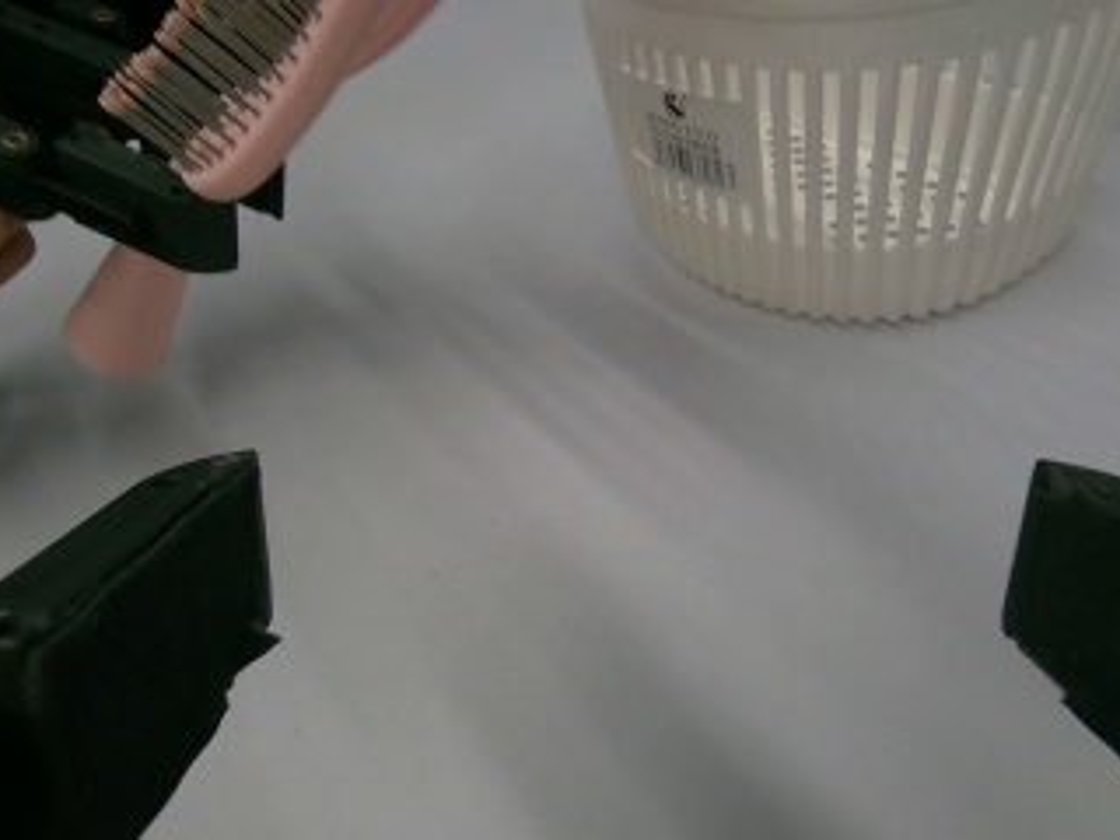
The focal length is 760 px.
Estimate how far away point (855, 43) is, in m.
0.161
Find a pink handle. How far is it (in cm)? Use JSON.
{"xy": [124, 313], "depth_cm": 23.4}
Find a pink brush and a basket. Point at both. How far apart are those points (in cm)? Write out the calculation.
Pink brush: pixel (222, 96), depth: about 15.3 cm
Basket: pixel (862, 138), depth: about 18.1 cm
Offset in the image plane: about 14.1 cm
Depth offset = 18.1 - 15.3 = 2.8 cm
Total distance = sqrt(offset in the image plane^2 + depth offset^2) = sqrt(14.1^2 + 2.8^2) = 14.4 cm
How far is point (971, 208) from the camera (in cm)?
19.2
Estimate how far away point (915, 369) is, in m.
0.211
